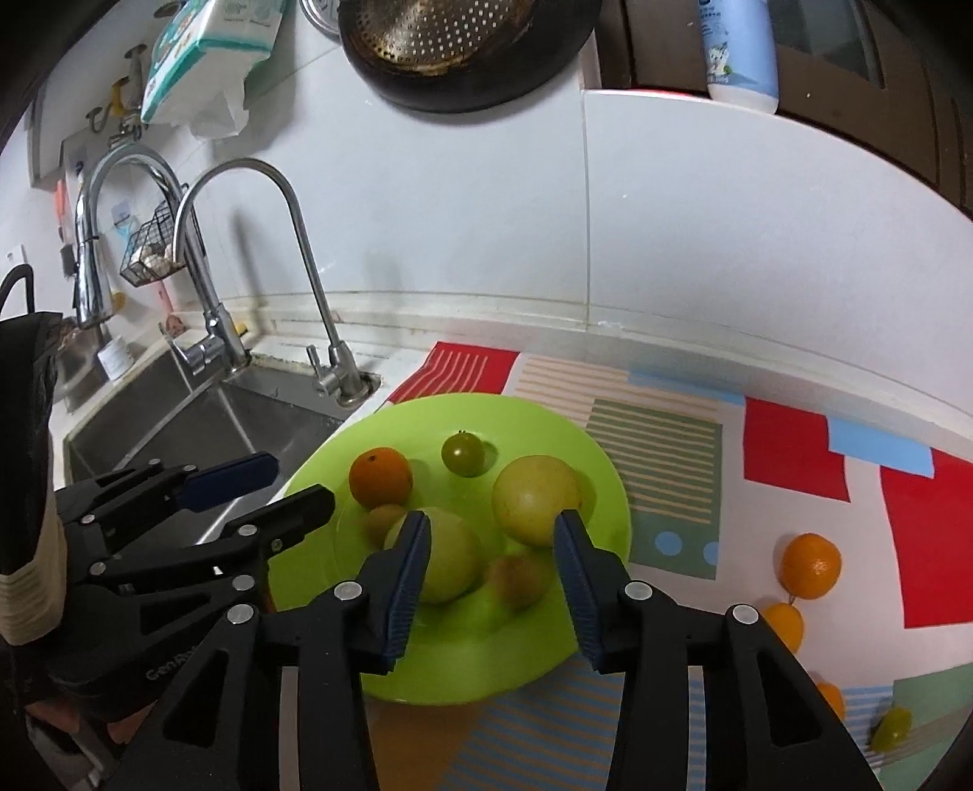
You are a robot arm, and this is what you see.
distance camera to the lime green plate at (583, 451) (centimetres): 23.2
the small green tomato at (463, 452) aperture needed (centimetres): 2.8
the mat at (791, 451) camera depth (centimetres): 21.9
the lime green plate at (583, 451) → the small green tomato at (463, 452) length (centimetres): 7.6
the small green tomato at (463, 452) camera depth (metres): 0.234
